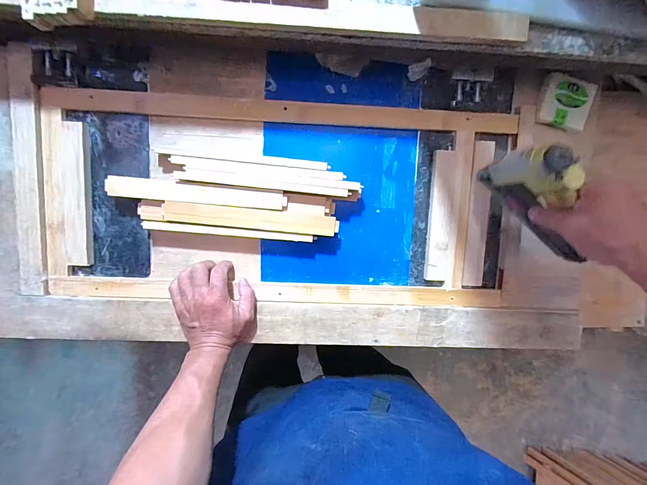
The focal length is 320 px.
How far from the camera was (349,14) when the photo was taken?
0.37 metres

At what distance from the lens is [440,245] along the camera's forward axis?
1.642 feet

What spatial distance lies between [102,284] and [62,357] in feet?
3.73

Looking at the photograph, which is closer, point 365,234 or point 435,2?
point 435,2

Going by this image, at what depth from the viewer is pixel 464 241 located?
1.664ft

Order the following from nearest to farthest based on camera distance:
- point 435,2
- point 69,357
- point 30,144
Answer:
point 435,2, point 30,144, point 69,357

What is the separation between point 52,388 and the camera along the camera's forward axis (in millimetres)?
1303

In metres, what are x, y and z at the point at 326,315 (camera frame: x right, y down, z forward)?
(0.005, 0.115, 0.505)

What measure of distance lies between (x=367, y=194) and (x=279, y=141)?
15.8 centimetres

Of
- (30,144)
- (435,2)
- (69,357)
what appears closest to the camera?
(435,2)

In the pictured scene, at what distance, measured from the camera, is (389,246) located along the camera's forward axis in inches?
20.36

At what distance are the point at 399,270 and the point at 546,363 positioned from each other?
1.29m

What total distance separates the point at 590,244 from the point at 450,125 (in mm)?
253

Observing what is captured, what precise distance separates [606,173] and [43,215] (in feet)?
3.11

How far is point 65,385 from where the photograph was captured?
1322 millimetres

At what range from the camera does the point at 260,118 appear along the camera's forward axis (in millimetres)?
481

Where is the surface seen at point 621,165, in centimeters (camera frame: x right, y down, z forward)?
(53.6, -13.9, 58.3)

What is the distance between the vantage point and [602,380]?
4.573 feet

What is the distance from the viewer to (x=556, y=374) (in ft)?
4.57

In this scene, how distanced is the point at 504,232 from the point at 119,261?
23.75 inches

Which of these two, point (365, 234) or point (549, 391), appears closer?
point (365, 234)

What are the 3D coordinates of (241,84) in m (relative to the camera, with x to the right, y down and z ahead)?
(-0.126, -0.243, 0.496)

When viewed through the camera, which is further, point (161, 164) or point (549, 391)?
point (549, 391)
